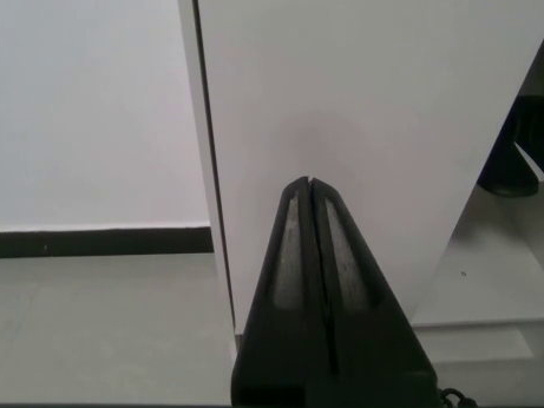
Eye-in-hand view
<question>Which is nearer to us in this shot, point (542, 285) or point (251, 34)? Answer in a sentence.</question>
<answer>Of point (542, 285) and point (251, 34), the one in front from the camera's view is point (251, 34).</answer>
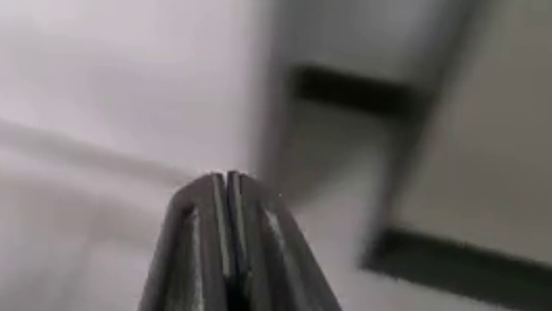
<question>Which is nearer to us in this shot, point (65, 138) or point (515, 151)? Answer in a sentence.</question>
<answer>Of point (65, 138) and point (515, 151), the one in front from the camera's view is point (515, 151).</answer>
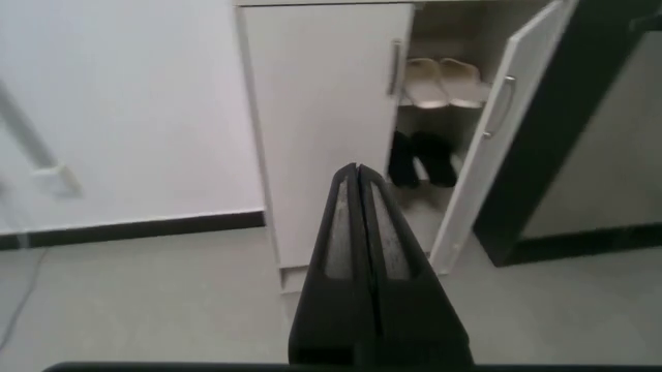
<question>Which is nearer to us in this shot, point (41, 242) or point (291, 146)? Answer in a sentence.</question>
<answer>Of point (41, 242) and point (291, 146), the one in front from the camera's view is point (291, 146).</answer>
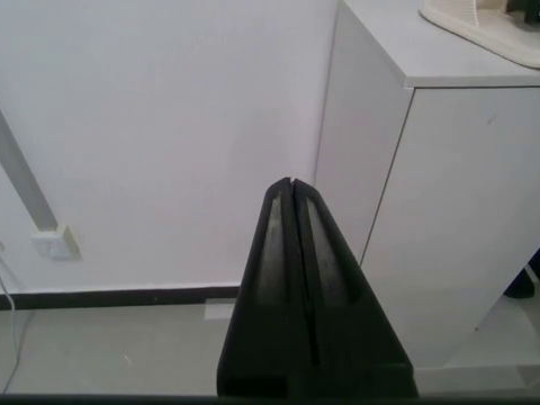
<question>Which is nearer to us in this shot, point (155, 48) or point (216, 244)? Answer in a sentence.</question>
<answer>Of point (155, 48) and point (216, 244), the one in front from the camera's view is point (155, 48).</answer>
